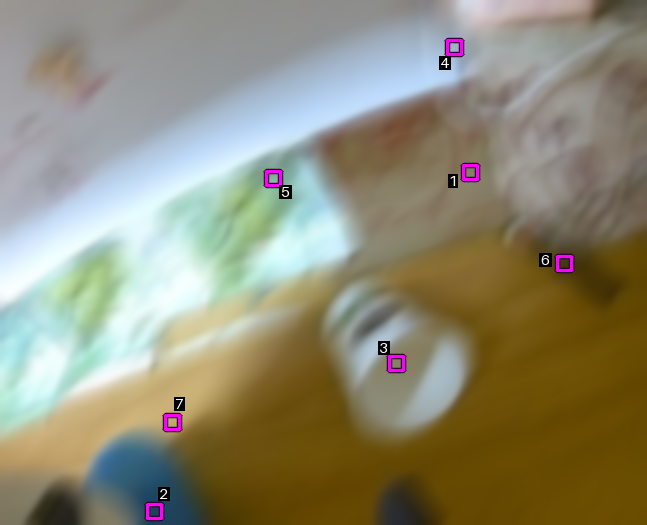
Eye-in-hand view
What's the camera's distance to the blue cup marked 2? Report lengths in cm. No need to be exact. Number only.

23

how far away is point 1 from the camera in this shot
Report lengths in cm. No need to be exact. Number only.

44

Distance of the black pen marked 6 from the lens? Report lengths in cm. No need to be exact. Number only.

32

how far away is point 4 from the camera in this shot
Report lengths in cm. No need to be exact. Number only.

37

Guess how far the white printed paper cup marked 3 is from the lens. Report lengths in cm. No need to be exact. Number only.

25

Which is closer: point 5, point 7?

point 7

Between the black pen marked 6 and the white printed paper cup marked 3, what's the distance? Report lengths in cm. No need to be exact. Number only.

17

